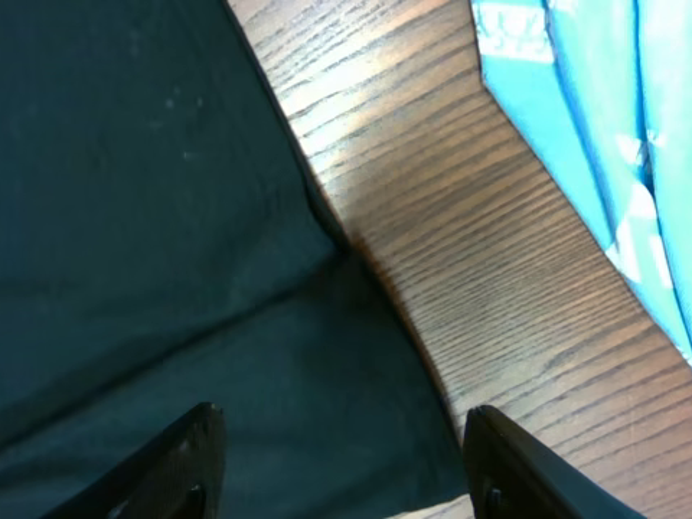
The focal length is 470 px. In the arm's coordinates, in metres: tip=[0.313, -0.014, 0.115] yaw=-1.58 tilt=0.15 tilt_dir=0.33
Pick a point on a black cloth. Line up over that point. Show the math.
Black cloth: at (124, 281)
Spot straight below the gripper: (357, 256)
Gap right in the image ≈ -0.113 m
Gap up in the image ≈ -0.017 m
Image right, in the arm's axes = (cos(yaw), sin(yaw)) = (cos(-1.58), sin(-1.58)) = (-0.009, -1.000)
Image up, in the arm's axes = (-sin(yaw), cos(yaw)) = (1.000, -0.009)
Move = gap right × image right + gap up × image up = -0.113 × (-0.009, -1.000) + (-0.017) × (1.000, -0.009) = (-0.016, 0.113) m
Goal = tip + move = (0.313, -0.014) + (-0.016, 0.113) = (0.297, 0.099) m
Distance to move = √((-0.016)² + 0.113²) = 0.114 m
Already lined up (within 0.02 m)? 0.114 ≥ 0.02, so no
